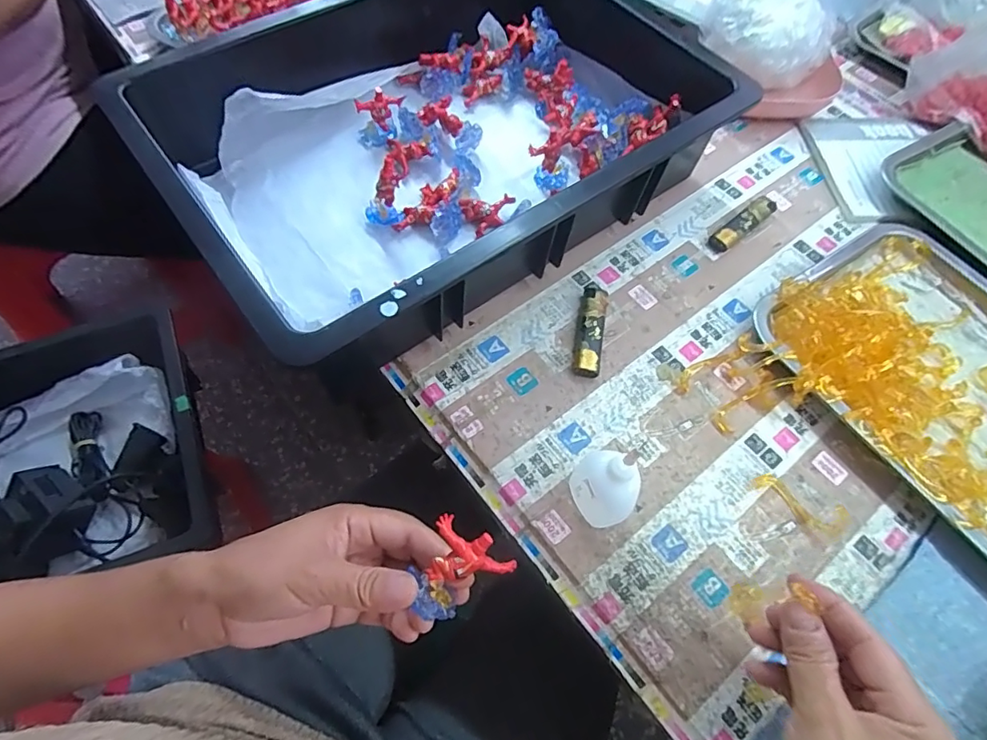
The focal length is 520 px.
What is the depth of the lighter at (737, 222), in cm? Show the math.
Endpoints: (709, 249), (773, 200)
Physical span ≈ 7.4 cm
Apparent span = √((773 - 709)² + (249 - 200)²) = 81 px
Depth = focal length · physical span / apparent span = 520 · 7.4 / 81 = 47.5 cm
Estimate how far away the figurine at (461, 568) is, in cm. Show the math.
Endpoints: (410, 609), (490, 534)
Physical span ≈ 6.2 cm
Apparent span = √((490 - 410)² + (609 - 534)²) = 110 px
Depth = focal length · physical span / apparent span = 520 · 6.2 / 110 = 29.3 cm
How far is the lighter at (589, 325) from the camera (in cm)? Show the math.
Endpoints: (595, 284), (584, 377)
Physical span ≈ 7.6 cm
Apparent span = √((595 - 584)² + (377 - 284)²) = 94 px
Depth = focal length · physical span / apparent span = 520 · 7.6 / 94 = 42.0 cm
